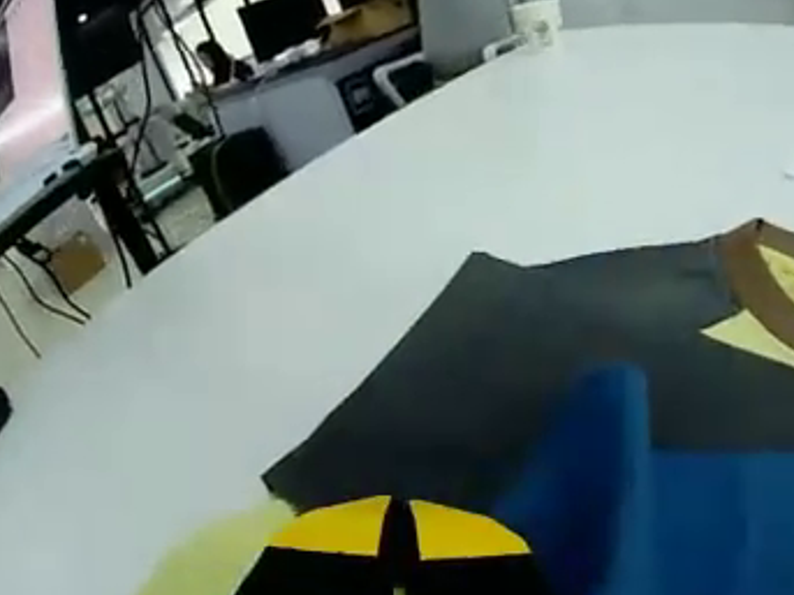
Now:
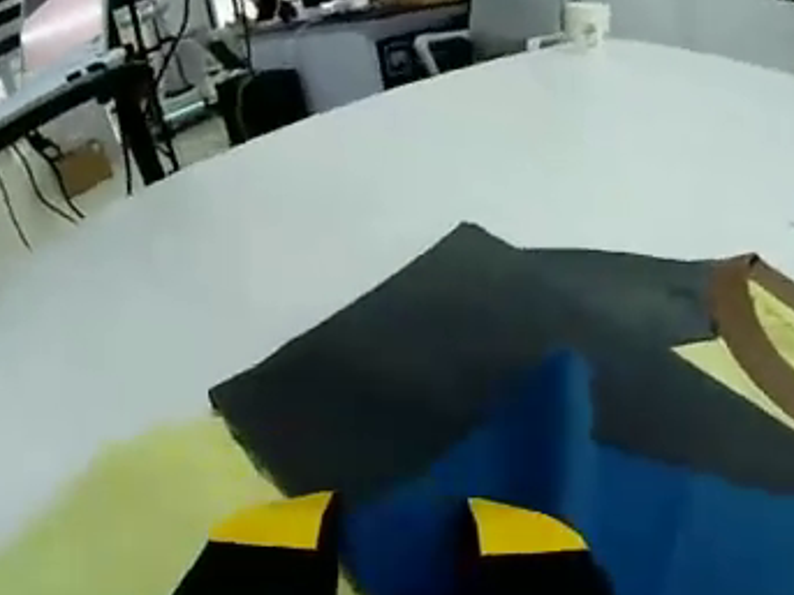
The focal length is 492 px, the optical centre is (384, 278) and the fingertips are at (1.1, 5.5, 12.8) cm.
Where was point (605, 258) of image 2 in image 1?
[614, 257]
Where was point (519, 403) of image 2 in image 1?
[562, 427]
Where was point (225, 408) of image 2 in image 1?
[282, 490]
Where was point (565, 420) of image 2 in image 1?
[623, 434]
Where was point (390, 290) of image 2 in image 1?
[413, 339]
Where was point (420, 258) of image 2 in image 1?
[438, 299]
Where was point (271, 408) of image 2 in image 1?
[328, 482]
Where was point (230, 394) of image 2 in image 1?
[284, 475]
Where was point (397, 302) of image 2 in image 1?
[423, 350]
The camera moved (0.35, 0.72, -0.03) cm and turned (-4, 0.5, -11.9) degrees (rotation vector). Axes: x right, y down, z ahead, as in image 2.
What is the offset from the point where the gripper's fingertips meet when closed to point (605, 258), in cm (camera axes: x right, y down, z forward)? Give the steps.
Match in image 1: (614, 257)
Lens distortion: too large to triangulate
Depth by eye: about 20.8 cm
Right of the camera: about 10.1 cm
Down from the camera: about -0.9 cm
Offset = (right, down, depth) - fingertips = (10.1, -0.9, 20.8) - (1.1, 5.5, 12.8) = (9.0, -6.4, 8.0) cm
Is that point where the fingertips would close? no
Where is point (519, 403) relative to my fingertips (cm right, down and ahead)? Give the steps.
Match in image 1: (562, 427)
Lens distortion: too large to triangulate
Depth by eye: about 14.6 cm
Right of the camera: about 4.2 cm
Down from the camera: about 3.9 cm
Offset = (right, down, depth) - fingertips = (4.2, 3.9, 14.6) - (1.1, 5.5, 12.8) = (3.1, -1.6, 1.8) cm
Is that point where the fingertips would close? no
